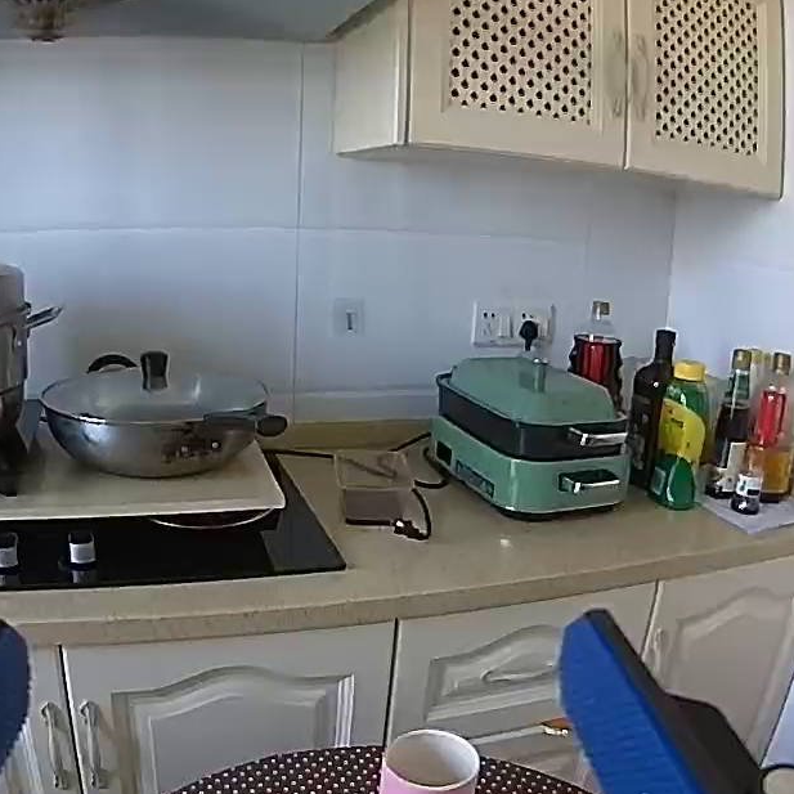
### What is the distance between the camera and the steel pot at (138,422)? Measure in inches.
38.8 in

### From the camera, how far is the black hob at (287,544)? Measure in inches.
41.3 in

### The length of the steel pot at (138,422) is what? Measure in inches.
11.5 in

